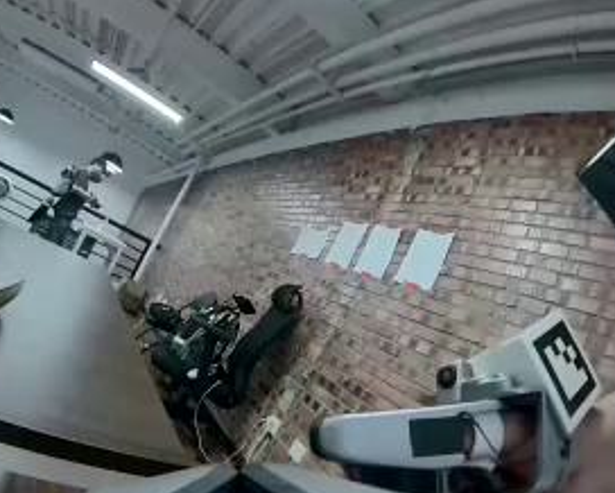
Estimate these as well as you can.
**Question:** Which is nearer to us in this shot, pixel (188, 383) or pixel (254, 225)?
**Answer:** Pixel (188, 383)

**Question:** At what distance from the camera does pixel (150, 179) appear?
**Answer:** About 5.1 m

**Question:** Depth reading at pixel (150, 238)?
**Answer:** About 4.8 m

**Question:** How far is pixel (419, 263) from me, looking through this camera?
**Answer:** About 1.6 m

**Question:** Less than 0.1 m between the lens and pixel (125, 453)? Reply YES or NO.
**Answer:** NO

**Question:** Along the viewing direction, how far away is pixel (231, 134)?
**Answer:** About 4.1 m

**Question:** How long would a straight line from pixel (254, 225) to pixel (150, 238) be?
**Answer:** About 2.5 m

